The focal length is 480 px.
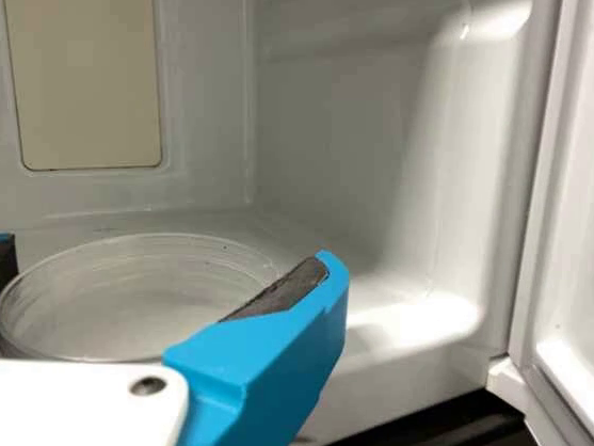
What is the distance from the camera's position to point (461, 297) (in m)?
0.233

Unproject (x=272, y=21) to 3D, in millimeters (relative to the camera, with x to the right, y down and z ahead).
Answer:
(-19, -156, 374)

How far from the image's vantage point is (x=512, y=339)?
22.8 centimetres

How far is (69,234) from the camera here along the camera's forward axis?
0.363 meters

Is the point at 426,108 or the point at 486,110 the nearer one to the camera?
the point at 486,110

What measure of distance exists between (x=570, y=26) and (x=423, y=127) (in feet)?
0.256

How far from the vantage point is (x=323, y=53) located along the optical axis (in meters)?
0.321

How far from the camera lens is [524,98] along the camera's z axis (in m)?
0.199

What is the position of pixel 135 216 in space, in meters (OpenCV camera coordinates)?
(-0.136, -0.006, 0.408)

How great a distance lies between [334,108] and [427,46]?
0.090 metres

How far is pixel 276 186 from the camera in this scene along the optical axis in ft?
1.322

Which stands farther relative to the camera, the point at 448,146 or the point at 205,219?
the point at 205,219

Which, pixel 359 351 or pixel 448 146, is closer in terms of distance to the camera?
pixel 359 351

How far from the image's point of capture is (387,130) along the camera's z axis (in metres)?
0.271

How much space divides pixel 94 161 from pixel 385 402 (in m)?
0.291

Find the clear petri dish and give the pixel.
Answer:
[133, 290]

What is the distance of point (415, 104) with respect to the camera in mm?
249

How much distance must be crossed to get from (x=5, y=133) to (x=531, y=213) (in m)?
0.348
